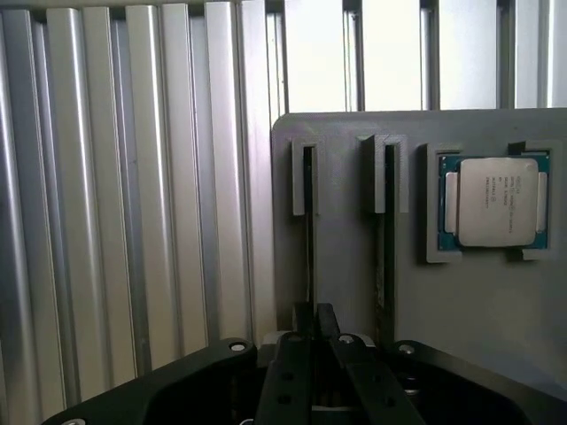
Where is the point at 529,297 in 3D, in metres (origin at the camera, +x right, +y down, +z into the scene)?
(0.129, 0.043, 0.181)

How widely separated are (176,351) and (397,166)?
15.0 cm

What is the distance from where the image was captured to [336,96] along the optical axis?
0.18 m

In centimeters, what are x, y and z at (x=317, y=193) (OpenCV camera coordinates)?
(1.6, -1.1, 16.0)

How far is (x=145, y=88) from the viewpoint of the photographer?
181mm

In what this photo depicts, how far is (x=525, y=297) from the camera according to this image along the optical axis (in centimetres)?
18.0

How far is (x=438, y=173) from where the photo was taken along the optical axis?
0.17 metres

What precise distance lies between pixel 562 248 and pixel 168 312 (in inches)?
8.26

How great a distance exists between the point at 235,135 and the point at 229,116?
1.1 centimetres

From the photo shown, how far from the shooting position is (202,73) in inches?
7.15

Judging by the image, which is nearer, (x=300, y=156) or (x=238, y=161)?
(x=300, y=156)

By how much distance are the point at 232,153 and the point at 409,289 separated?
11.6 centimetres

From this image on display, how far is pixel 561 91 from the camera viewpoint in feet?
0.59

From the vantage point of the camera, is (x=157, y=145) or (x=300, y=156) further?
(x=157, y=145)

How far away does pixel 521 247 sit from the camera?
0.17 meters

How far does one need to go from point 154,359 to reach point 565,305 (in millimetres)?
221

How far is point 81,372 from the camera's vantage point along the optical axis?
189 millimetres

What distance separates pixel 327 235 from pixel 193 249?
7.1 centimetres

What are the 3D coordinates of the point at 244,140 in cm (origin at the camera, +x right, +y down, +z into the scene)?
(-2.0, -4.0, 18.2)

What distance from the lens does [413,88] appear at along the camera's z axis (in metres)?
0.18
